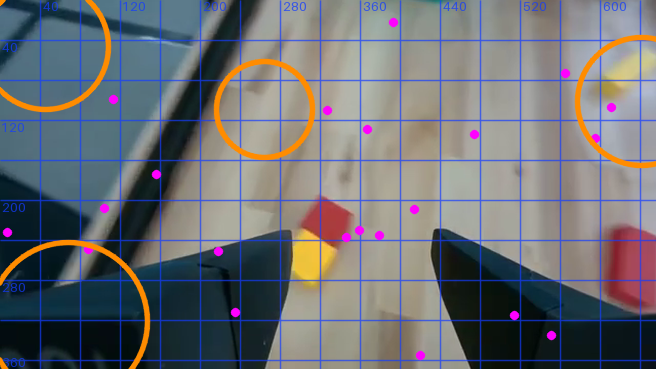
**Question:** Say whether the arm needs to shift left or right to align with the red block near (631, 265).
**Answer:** right

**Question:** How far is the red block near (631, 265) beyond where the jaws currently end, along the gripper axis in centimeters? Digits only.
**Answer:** 12.7

